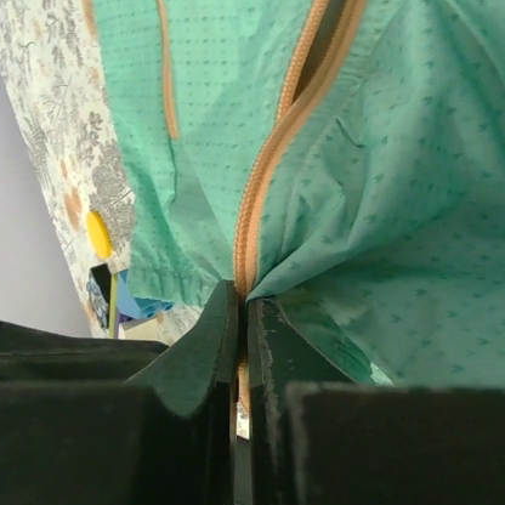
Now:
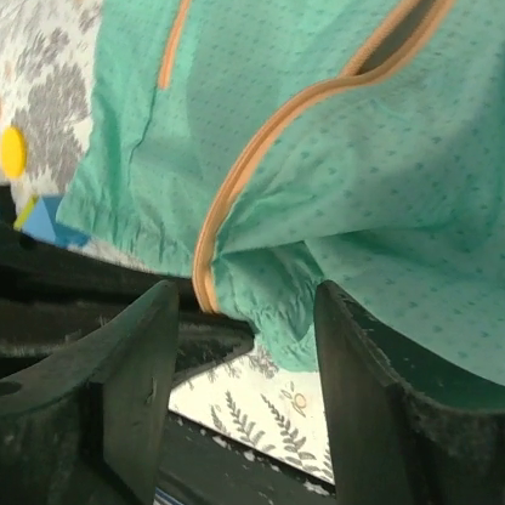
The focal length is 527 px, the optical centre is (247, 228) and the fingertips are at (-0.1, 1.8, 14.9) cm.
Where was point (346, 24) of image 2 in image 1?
[277, 15]
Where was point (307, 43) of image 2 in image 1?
[248, 49]
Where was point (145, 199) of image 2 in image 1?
[195, 252]
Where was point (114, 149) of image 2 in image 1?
[157, 211]
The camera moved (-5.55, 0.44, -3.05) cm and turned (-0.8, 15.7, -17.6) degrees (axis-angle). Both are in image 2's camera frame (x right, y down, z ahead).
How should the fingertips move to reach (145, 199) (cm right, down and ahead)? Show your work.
Match in image 1: (195, 252)
Lens distortion: small
With the camera's turn undone = (195, 252) rotated by (0.8, -15.7, 17.6) degrees = (39, 205)
Parallax in x = 39 − 145 = -106 px
Pixels from centre = 39 − 247 = -208 px
Depth = (focal length × move right − pixels from centre × move ahead) / parallax = (527 × (-5.55) − (-208) × (-3.05)) / (-106) = (-2924.85 − 634.4) / (-106) = -3559.25 / (-106) = 33.6 cm
Right of the camera = (x − centre x) × depth / focal length = (145 − 247) × 33.6 / 527 = -6.5 cm
Down from the camera = (y − centre y) × depth / focal length = (199 − 228) × 33.6 / 527 = -1.8 cm
From the fingertips = (right, down, depth) − fingertips = (-6.5, -1.8, 33.6) − (-0.1, 1.8, 14.9) = (-6.4, -3.6, 18.7) cm
Is that point where the fingertips would close? no
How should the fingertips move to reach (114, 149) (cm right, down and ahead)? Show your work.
Match in image 1: (157, 211)
Lens distortion: small
With the camera's turn undone = (157, 211) rotated by (0.8, -15.7, 17.6) degrees = (11, 150)
Parallax in x = 11 − 114 = -103 px
Pixels from centre = 11 − 247 = -236 px
Depth = (focal length × move right − pixels from centre × move ahead) / parallax = (527 × (-5.55) − (-236) × (-3.05)) / (-103) = (-2924.85 − 719.8) / (-103) = -3644.65 / (-103) = 35.4 cm
Right of the camera = (x − centre x) × depth / focal length = (114 − 247) × 35.4 / 527 = -8.9 cm
Down from the camera = (y − centre y) × depth / focal length = (149 − 228) × 35.4 / 527 = -5.3 cm
From the fingertips = (right, down, depth) − fingertips = (-8.9, -5.3, 35.4) − (-0.1, 1.8, 14.9) = (-8.8, -7.1, 20.5) cm
Is that point where the fingertips would close? no
